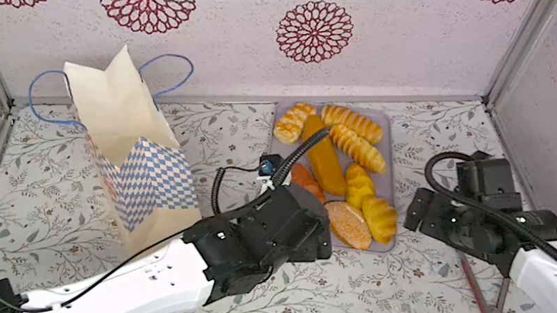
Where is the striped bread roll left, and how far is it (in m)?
(288, 129), 1.128 m
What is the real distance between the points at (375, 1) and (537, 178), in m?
0.535
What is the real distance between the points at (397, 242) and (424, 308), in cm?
13.0
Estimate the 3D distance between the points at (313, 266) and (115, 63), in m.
0.524
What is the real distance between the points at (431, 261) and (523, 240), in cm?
43.5
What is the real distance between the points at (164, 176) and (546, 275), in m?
0.552
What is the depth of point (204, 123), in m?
1.200
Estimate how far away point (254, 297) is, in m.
0.925
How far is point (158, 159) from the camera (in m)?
0.840
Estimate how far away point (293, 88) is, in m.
1.272
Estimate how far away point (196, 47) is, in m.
1.174
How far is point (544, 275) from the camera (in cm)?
52.9
